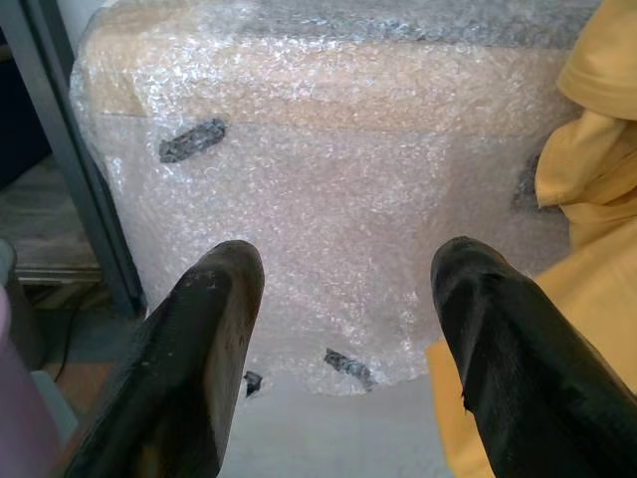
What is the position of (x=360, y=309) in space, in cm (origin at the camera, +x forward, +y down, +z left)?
(35.7, 6.3, -3.3)

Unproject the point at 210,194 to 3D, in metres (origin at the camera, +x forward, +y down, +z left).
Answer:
(0.318, -0.034, 0.089)

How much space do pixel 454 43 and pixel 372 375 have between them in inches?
11.66

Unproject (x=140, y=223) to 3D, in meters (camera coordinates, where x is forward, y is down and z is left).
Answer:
(0.356, -0.013, 0.162)

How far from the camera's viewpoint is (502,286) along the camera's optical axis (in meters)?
0.074

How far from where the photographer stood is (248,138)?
0.295 metres

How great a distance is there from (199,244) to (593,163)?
29.6cm

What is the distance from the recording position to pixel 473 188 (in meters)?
0.301

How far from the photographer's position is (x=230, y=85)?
28.0cm

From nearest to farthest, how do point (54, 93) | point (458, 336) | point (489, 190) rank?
point (458, 336) → point (489, 190) → point (54, 93)

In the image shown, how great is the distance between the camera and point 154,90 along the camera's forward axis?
0.288 metres

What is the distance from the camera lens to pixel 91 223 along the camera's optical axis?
0.940 meters

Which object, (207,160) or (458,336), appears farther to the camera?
(207,160)

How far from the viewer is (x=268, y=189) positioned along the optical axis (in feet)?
1.024

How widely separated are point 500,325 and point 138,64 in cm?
30.1

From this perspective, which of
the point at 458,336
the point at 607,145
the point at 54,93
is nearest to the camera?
the point at 458,336

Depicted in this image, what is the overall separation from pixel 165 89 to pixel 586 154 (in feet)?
0.947

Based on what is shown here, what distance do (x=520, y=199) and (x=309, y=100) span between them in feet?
0.576

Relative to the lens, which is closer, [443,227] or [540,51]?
[540,51]

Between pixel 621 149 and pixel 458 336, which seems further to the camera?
pixel 621 149

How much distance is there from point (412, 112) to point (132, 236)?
26.9 cm

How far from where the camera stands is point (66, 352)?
3.296ft

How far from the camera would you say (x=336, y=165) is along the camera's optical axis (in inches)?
11.75
